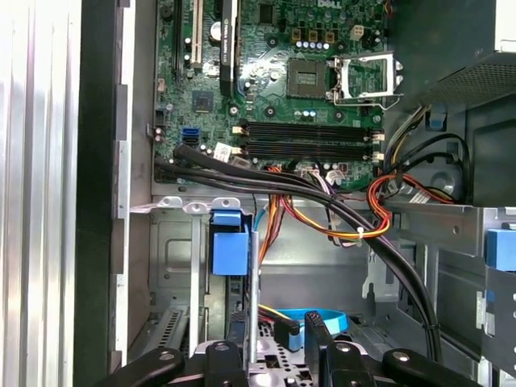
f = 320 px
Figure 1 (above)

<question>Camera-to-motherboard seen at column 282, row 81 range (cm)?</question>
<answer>34.0 cm</answer>
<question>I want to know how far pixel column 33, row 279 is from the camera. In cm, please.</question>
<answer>33.6 cm</answer>
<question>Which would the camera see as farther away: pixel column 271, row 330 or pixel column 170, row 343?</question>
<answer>pixel column 271, row 330</answer>
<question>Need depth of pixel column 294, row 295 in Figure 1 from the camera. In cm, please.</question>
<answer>35.9 cm</answer>
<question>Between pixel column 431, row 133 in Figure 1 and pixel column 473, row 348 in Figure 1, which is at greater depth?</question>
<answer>pixel column 431, row 133 in Figure 1</answer>
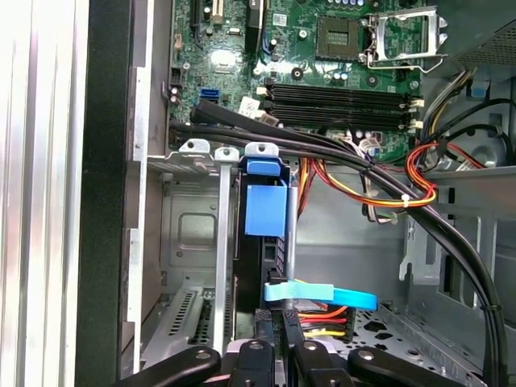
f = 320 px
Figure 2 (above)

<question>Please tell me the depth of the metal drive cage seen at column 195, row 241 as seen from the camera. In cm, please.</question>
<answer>31.6 cm</answer>
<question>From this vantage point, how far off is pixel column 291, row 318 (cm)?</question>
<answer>14.0 cm</answer>
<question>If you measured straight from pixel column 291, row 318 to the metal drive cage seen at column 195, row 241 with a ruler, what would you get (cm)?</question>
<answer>19.3 cm</answer>
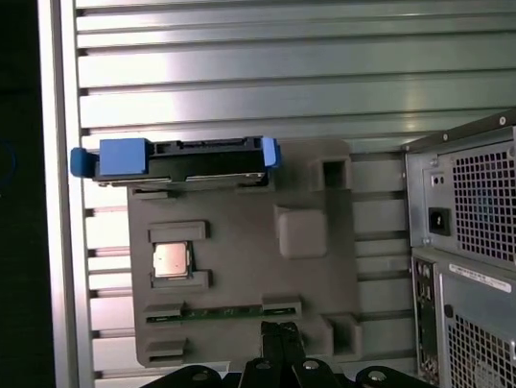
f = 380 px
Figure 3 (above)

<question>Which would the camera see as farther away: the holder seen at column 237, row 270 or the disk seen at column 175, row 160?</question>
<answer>the holder</answer>
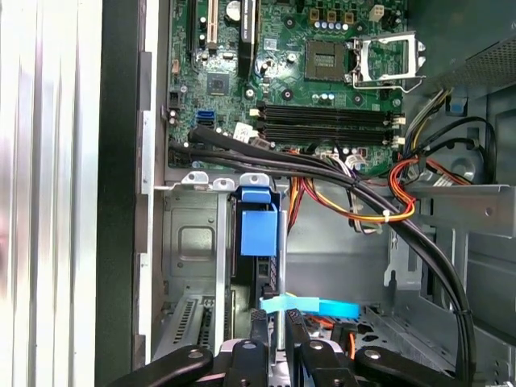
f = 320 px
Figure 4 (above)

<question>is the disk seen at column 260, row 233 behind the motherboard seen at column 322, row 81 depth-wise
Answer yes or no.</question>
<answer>no</answer>
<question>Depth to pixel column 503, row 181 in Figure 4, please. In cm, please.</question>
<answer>33.5 cm</answer>
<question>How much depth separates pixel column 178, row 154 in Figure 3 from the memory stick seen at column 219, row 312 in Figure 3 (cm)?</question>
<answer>13.9 cm</answer>
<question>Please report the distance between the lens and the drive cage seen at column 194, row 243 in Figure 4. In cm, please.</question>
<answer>33.8 cm</answer>
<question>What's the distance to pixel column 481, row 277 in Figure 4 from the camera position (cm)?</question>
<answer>27.8 cm</answer>
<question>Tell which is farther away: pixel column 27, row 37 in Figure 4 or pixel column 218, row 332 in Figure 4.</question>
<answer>pixel column 27, row 37 in Figure 4</answer>
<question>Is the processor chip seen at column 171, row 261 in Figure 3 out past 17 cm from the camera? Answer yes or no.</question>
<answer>yes</answer>
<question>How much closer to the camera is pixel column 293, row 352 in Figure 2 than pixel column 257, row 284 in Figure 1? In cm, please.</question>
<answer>10.1 cm</answer>
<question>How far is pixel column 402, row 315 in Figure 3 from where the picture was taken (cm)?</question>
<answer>37.8 cm</answer>
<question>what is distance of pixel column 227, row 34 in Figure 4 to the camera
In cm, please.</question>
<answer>32.3 cm</answer>
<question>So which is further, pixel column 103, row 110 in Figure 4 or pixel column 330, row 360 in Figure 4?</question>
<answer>pixel column 103, row 110 in Figure 4</answer>
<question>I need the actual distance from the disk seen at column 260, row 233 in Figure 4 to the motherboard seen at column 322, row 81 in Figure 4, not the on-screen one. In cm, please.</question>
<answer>21.4 cm</answer>
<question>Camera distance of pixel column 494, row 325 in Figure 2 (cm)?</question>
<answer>19.8 cm</answer>
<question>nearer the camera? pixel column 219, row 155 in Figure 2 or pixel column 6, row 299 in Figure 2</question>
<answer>pixel column 219, row 155 in Figure 2</answer>
